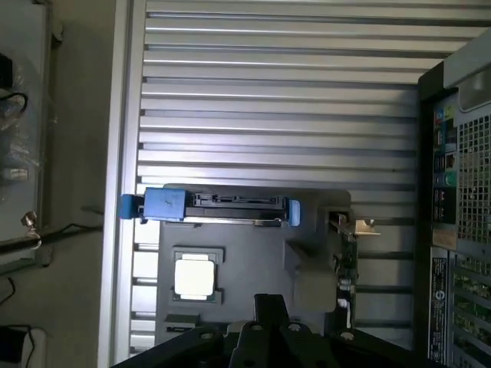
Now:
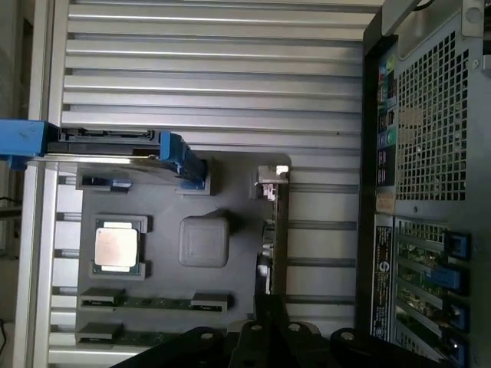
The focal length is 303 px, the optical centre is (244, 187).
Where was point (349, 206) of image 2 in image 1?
[404, 237]
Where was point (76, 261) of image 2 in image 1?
[154, 288]
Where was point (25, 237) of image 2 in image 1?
[106, 267]
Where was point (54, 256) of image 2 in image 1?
[132, 284]
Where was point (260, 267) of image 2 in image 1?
[339, 300]
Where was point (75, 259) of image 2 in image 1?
[153, 287]
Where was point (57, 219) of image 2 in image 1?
[134, 250]
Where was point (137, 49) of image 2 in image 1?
[206, 91]
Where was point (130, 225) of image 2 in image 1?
[206, 256]
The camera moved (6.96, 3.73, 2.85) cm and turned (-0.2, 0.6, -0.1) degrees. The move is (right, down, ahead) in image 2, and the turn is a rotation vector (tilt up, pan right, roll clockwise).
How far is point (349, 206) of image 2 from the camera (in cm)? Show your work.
Match in image 1: (404, 237)
Lens distortion: small
With the camera's turn undone = (404, 237) rotated by (0.2, -0.6, 0.1) degrees = (400, 236)
Disparity in x = 400 − 349 = 51 px
Pixels from centre = 400 − 244 = 156 px
Depth = (focal length × move right − pixels from centre × move ahead) ÷ disparity = (303 × 6.96 − 156 × 2.85) ÷ 51 = (2108.88 − 444.6) ÷ 51 = 1664.28 ÷ 51 = 32.6 cm
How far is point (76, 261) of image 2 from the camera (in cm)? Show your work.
Match in image 1: (154, 288)
Lens distortion: small
With the camera's turn undone = (154, 288) rotated by (0.2, -0.6, 0.1) degrees = (150, 287)
Disparity in x = 150 − 76 = 74 px
Pixels from centre = 150 − 244 = -94 px
Depth = (focal length × move right − pixels from centre × move ahead) ÷ disparity = (303 × 6.96 − (-94) × 2.85) ÷ 74 = (2108.88 − (-267.9)) ÷ 74 = 2376.78 ÷ 74 = 32.1 cm
